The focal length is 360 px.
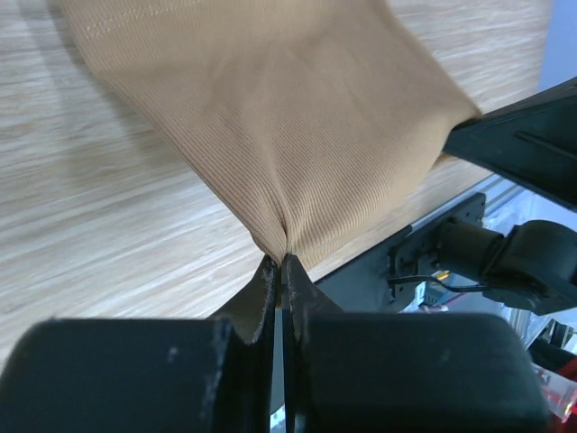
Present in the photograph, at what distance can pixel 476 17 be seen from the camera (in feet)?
1.201

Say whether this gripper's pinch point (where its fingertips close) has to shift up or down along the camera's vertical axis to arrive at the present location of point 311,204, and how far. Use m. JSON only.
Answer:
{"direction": "up", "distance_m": 0.024}

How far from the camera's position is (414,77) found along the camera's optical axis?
0.686ft

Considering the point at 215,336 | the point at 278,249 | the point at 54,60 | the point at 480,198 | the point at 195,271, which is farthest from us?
the point at 480,198

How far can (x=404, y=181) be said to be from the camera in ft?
0.575

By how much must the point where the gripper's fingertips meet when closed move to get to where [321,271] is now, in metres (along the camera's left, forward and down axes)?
(-0.032, 0.174, 0.030)

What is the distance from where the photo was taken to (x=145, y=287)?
0.222m

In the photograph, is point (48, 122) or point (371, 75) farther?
point (371, 75)

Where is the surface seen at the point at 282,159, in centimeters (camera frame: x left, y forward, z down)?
(0.3, 15.8, -2.6)

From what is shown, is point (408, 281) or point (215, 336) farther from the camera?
point (408, 281)

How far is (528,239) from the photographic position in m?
0.345

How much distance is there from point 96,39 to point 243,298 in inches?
5.83

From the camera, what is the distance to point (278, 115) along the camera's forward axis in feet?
0.572

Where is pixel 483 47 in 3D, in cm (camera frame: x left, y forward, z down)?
(-21.7, 39.1, -19.1)

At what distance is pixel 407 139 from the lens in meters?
0.182

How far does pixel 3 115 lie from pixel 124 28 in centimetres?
6.8

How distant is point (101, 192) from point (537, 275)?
36.4 centimetres

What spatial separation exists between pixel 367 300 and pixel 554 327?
994 mm

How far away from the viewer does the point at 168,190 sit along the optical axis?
214 millimetres

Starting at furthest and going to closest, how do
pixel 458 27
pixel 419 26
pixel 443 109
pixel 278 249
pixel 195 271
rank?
1. pixel 458 27
2. pixel 419 26
3. pixel 195 271
4. pixel 443 109
5. pixel 278 249

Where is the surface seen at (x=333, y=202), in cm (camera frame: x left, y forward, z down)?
(-1.9, 15.5, -0.7)

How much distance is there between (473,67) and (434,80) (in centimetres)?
23.2

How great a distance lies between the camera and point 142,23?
0.175 meters

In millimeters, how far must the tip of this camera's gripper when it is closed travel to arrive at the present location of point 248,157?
47

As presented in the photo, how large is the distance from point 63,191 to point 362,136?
0.509 ft

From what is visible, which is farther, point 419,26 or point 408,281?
point 408,281

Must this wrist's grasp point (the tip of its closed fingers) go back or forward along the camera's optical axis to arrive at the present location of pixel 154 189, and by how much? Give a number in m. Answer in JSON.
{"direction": "forward", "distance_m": 0.059}
